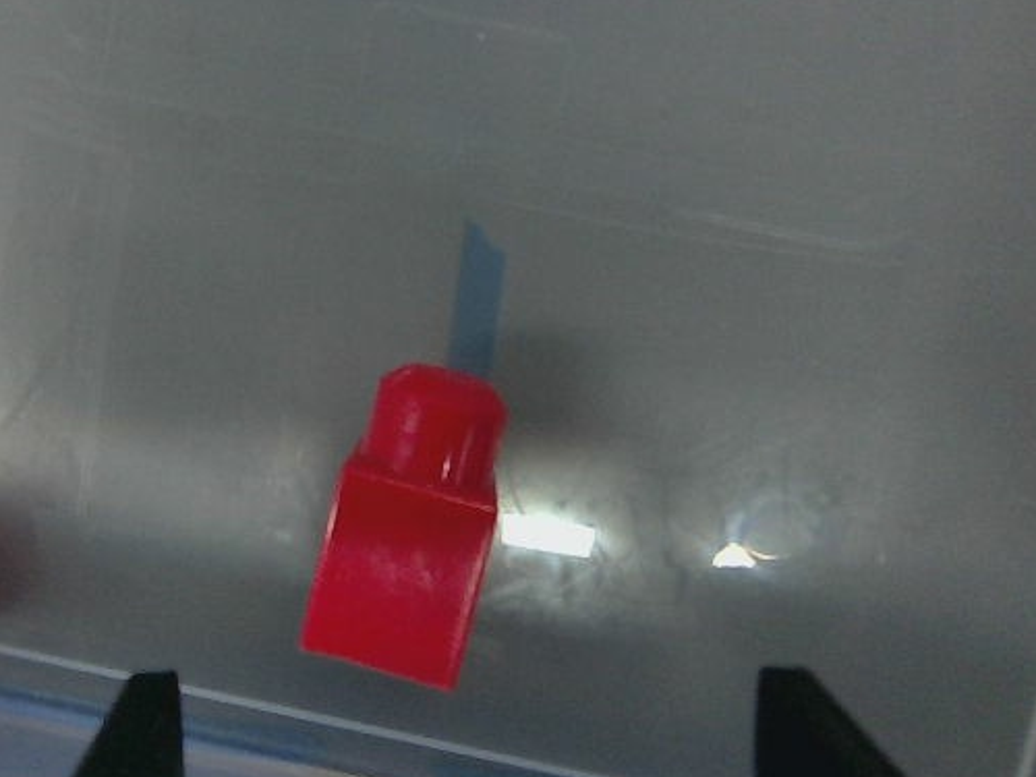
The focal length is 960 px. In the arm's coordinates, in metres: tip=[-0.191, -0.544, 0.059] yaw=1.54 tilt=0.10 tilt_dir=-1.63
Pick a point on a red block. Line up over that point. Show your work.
Red block: at (396, 589)
Where the gripper would land: (475, 628)
Gap right in the image ≈ -0.015 m
Gap up in the image ≈ 0.008 m
Image right, in the arm's axes = (cos(yaw), sin(yaw)) = (cos(1.54), sin(1.54)) = (0.031, 1.000)
Image up, in the arm's axes = (-sin(yaw), cos(yaw)) = (-1.000, 0.031)
Move = gap right * image right + gap up * image up = -0.015 * (0.031, 1.000) + 0.008 * (-1.000, 0.031) = (-0.008, -0.015) m
Target = tip + move = (-0.191, -0.544) + (-0.008, -0.015) = (-0.199, -0.559) m
Distance to move = sqrt((-0.008)^2 + (-0.015)^2) = 0.017 m
Lined up to begin with (within 0.02 m)? 0.017 < 0.02, so yes
